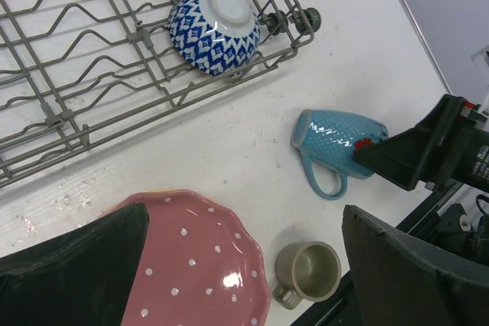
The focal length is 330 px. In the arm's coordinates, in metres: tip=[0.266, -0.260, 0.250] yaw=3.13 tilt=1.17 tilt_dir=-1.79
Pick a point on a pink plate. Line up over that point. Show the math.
Pink plate: at (199, 296)
Where the gripper would land: (162, 231)
Offset right in the image ≈ 0.039 m
Offset up in the image ≈ -0.062 m
Image right, in the arm's axes = (cos(yaw), sin(yaw)) = (cos(3.13), sin(3.13)) = (-1.000, 0.012)
Image up, in the arm's axes = (-sin(yaw), cos(yaw)) = (-0.012, -1.000)
Move = offset right * image right + offset up * image up = 0.039 * (-1.000, 0.012) + (-0.062) * (-0.012, -1.000) = (-0.038, 0.062) m
Target = tip + move = (0.266, -0.260) + (-0.038, 0.062) = (0.228, -0.198) m
Distance to move = sqrt((-0.038)^2 + 0.062^2) = 0.073 m
Lined up to begin with (within 0.02 m)? 0.073 >= 0.02, so no
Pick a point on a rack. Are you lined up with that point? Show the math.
Rack: at (62, 71)
Where the gripper would land: (162, 231)
Offset right in the image ≈ -0.110 m
Offset up in the image ≈ 0.163 m
Image right, in the arm's axes = (cos(yaw), sin(yaw)) = (cos(3.13), sin(3.13)) = (-1.000, 0.012)
Image up, in the arm's axes = (-sin(yaw), cos(yaw)) = (-0.012, -1.000)
Move = offset right * image right + offset up * image up = -0.110 * (-1.000, 0.012) + 0.163 * (-0.012, -1.000) = (0.108, -0.164) m
Target = tip + move = (0.266, -0.260) + (0.108, -0.164) = (0.374, -0.424) m
Distance to move = sqrt(0.108^2 + (-0.164)^2) = 0.196 m
Lined up (within 0.02 m)? 0.196 >= 0.02, so no
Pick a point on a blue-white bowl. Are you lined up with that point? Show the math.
Blue-white bowl: at (213, 27)
Where the gripper would land: (162, 231)
Offset right in the image ≈ 0.032 m
Offset up in the image ≈ 0.220 m
Image right, in the arm's axes = (cos(yaw), sin(yaw)) = (cos(3.13), sin(3.13)) = (-1.000, 0.012)
Image up, in the arm's axes = (-sin(yaw), cos(yaw)) = (-0.012, -1.000)
Move = offset right * image right + offset up * image up = 0.032 * (-1.000, 0.012) + 0.220 * (-0.012, -1.000) = (-0.035, -0.220) m
Target = tip + move = (0.266, -0.260) + (-0.035, -0.220) = (0.231, -0.480) m
Distance to move = sqrt((-0.035)^2 + (-0.220)^2) = 0.223 m
Lined up (within 0.02 m)? 0.223 >= 0.02, so no
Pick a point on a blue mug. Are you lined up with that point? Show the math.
Blue mug: at (327, 132)
Where the gripper would land: (162, 231)
Offset right in the image ≈ 0.183 m
Offset up in the image ≈ 0.124 m
Image right, in the arm's axes = (cos(yaw), sin(yaw)) = (cos(3.13), sin(3.13)) = (-1.000, 0.012)
Image up, in the arm's axes = (-sin(yaw), cos(yaw)) = (-0.012, -1.000)
Move = offset right * image right + offset up * image up = 0.183 * (-1.000, 0.012) + 0.124 * (-0.012, -1.000) = (-0.184, -0.122) m
Target = tip + move = (0.266, -0.260) + (-0.184, -0.122) = (0.082, -0.382) m
Distance to move = sqrt((-0.184)^2 + (-0.122)^2) = 0.221 m
Lined up (within 0.02 m)? 0.221 >= 0.02, so no
